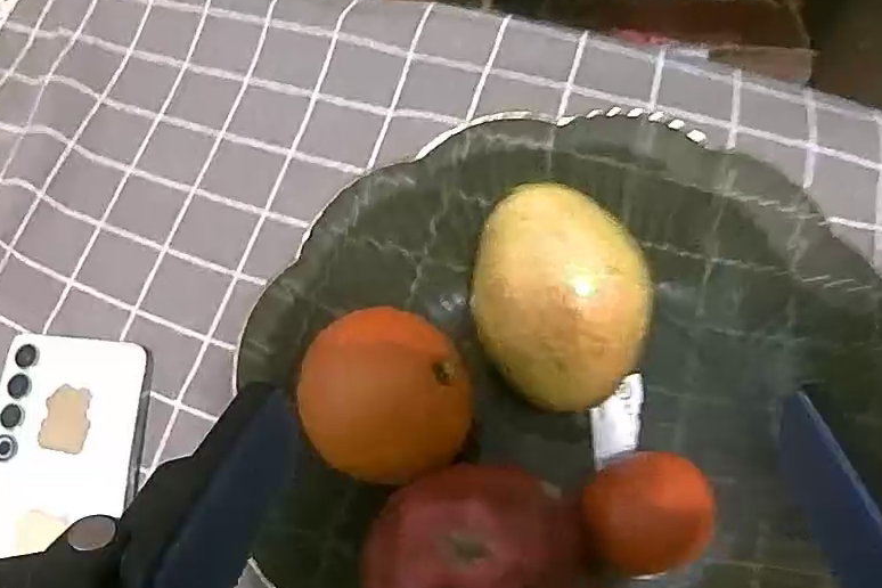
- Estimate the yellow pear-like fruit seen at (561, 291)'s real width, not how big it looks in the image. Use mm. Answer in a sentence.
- Side to side, the width of the yellow pear-like fruit seen at (561, 291) is about 62 millimetres.
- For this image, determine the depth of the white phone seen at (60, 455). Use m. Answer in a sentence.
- From the viewpoint of this photo, the white phone seen at (60, 455) is 0.219 metres away.
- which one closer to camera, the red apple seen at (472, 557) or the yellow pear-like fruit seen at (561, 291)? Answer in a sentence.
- Weighing the red apple seen at (472, 557) against the yellow pear-like fruit seen at (561, 291) for camera distance, the nearer is the red apple.
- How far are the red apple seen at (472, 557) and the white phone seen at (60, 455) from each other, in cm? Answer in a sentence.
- The red apple seen at (472, 557) and the white phone seen at (60, 455) are 17.6 centimetres apart.
